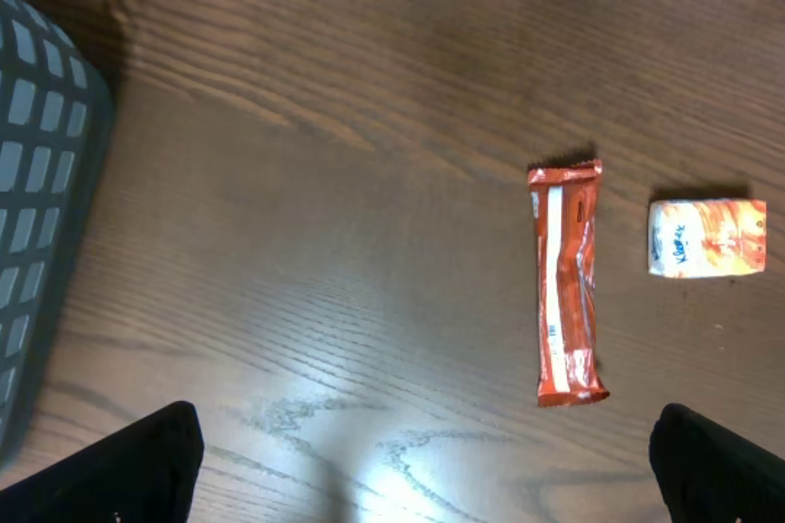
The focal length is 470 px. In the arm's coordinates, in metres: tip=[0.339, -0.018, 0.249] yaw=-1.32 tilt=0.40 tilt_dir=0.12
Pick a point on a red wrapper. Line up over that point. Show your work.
Red wrapper: at (564, 188)
Where the gripper would land: (405, 285)
Error right in the image ≈ 0.115 m
Error up in the image ≈ 0.073 m
Image right, in the arm's axes = (cos(yaw), sin(yaw)) = (cos(-1.32), sin(-1.32)) = (0.248, -0.969)
Image up, in the arm's axes = (-sin(yaw), cos(yaw)) = (0.969, 0.248)
Move = error right × image right + error up × image up = 0.115 × (0.248, -0.969) + 0.073 × (0.969, 0.248) = (0.099, -0.093) m
Target = tip + move = (0.339, -0.018) + (0.099, -0.093) = (0.438, -0.111) m
Length of the move = √(0.099² + (-0.093)²) = 0.136 m
Already lined up (within 0.02 m)? 0.136 ≥ 0.02, so no
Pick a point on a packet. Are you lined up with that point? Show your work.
Packet: at (707, 233)
Where the gripper would land: (405, 285)
Error right in the image ≈ 0.210 m
Error up in the image ≈ 0.041 m
Image right, in the arm's axes = (cos(yaw), sin(yaw)) = (cos(-1.32), sin(-1.32)) = (0.248, -0.969)
Image up, in the arm's axes = (-sin(yaw), cos(yaw)) = (0.969, 0.248)
Move = error right × image right + error up × image up = 0.210 × (0.248, -0.969) + 0.041 × (0.969, 0.248) = (0.092, -0.193) m
Target = tip + move = (0.339, -0.018) + (0.092, -0.193) = (0.431, -0.211) m
Length of the move = √(0.092² + (-0.193)²) = 0.214 m
Lined up (within 0.02 m)? 0.214 ≥ 0.02, so no
